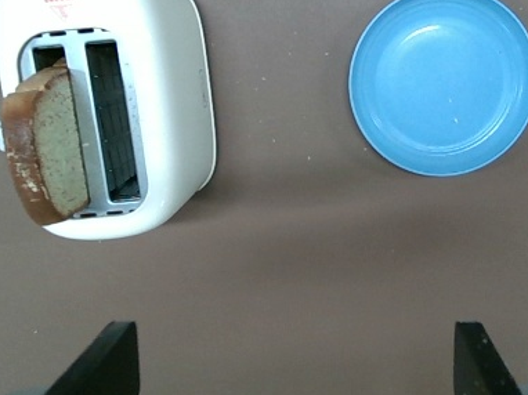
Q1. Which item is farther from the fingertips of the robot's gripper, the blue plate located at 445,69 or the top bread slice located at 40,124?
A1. blue plate

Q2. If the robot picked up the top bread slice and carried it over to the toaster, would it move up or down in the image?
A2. up

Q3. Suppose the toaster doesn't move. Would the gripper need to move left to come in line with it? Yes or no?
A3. yes

